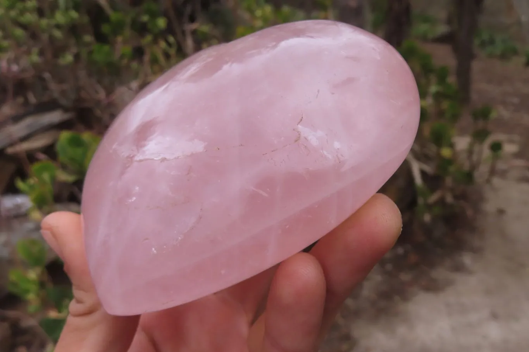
### Tell me how far into the scene pixel (x=218, y=212) sits, measured from the camera. Measure in inches. No need to be exact. Use a full sentence.
The camera is separated from pixel (x=218, y=212) by 7in.

### distance from camera to the polished rose quartz stone? Measure in inches. No need to be exact. Use a full sentence.
In camera coordinates, the polished rose quartz stone has a depth of 7in.

### Less than 5.5in from the camera: is that where pixel (x=254, y=94) is? Write 1 for yes and 0 for no.
0

### Guess how far pixel (x=257, y=148) is from the lens. Measure in inches. No need to be exact. Use a full sentence.
The estimated depth of pixel (x=257, y=148) from the camera is 7in.

